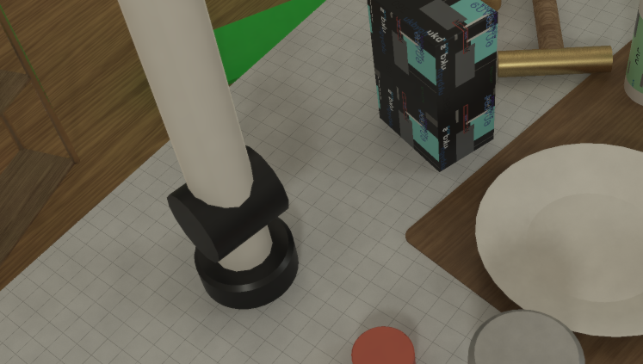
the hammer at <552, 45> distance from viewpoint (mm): 859
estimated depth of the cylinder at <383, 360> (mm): 657
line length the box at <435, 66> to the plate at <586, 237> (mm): 197
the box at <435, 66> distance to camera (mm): 704
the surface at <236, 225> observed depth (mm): 658
